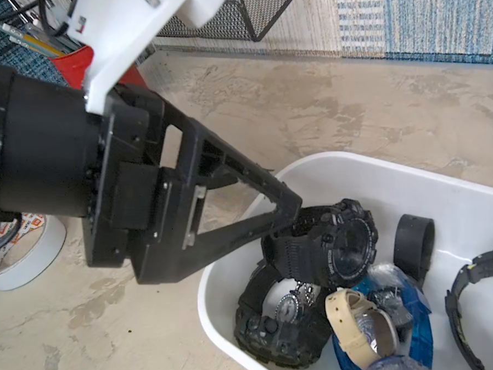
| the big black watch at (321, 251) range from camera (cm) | 23.0 |
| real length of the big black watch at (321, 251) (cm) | 7.9 |
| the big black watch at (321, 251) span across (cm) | 5.6 |
